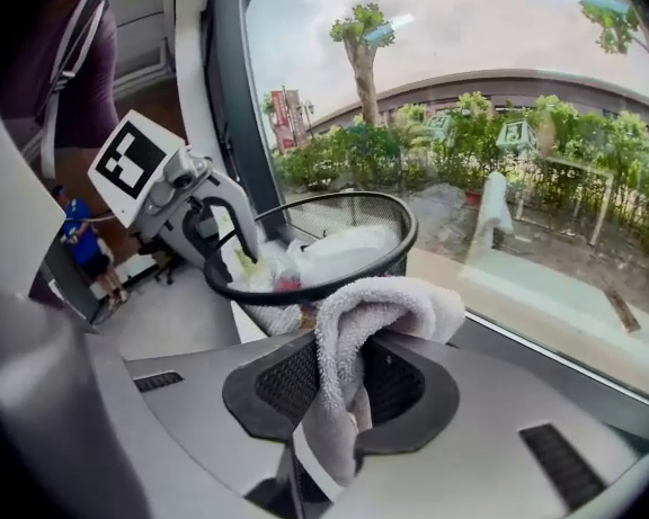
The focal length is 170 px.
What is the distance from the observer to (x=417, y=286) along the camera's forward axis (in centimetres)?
8.0

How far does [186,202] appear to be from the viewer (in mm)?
144

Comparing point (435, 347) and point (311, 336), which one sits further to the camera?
point (311, 336)

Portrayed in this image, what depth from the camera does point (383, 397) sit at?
7.3cm

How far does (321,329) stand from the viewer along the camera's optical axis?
88 millimetres

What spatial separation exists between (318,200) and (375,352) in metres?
0.217

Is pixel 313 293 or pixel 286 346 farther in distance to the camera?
pixel 313 293

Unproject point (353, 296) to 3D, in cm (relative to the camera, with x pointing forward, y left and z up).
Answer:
(8.5, -1.4, -1.9)

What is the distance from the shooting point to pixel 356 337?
85 mm

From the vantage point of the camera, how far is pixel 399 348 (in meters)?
0.069

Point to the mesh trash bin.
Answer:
[311, 286]

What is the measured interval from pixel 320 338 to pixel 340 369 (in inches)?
0.86

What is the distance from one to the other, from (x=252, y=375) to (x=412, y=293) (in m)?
0.077

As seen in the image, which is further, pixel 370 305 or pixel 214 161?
pixel 214 161

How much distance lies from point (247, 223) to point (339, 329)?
0.153 metres

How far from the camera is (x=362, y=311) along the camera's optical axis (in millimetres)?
87

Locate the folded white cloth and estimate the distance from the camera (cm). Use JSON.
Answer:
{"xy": [364, 315], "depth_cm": 8.6}

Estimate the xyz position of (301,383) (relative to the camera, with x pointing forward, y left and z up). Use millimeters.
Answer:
(78, 13, -63)

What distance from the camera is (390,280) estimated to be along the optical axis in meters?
0.083
